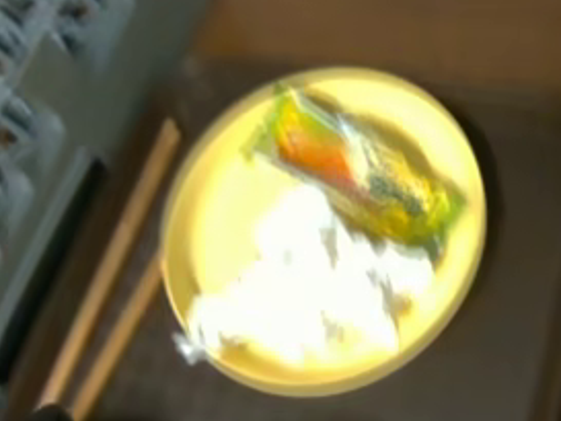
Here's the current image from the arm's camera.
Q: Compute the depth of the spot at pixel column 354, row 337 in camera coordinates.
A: Around 34.6 centimetres.
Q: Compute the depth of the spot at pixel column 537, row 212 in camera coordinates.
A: Around 34.0 centimetres.
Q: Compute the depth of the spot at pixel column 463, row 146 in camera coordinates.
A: Around 34.8 centimetres.
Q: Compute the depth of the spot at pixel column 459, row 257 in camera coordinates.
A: Around 33.1 centimetres.
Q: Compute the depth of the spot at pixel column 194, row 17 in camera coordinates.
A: Around 49.2 centimetres.
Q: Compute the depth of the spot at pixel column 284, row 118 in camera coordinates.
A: Around 40.3 centimetres.
